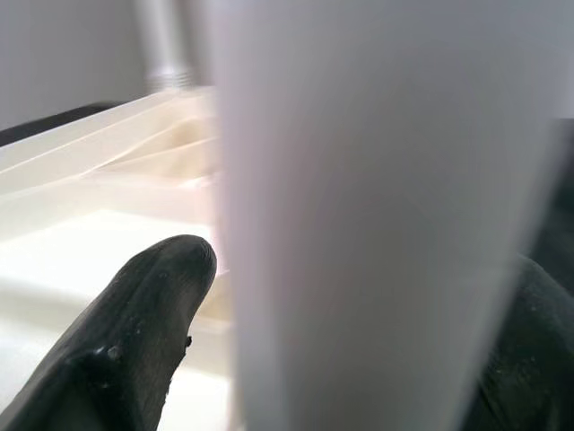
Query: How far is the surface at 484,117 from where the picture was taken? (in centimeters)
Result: 7 centimeters
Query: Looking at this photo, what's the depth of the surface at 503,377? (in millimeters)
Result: 65 millimeters
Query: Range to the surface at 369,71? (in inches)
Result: 3 inches
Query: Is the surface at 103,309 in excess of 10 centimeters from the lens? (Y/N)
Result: N
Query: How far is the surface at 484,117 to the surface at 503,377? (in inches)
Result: 2 inches
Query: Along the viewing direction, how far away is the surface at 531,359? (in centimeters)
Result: 6 centimeters
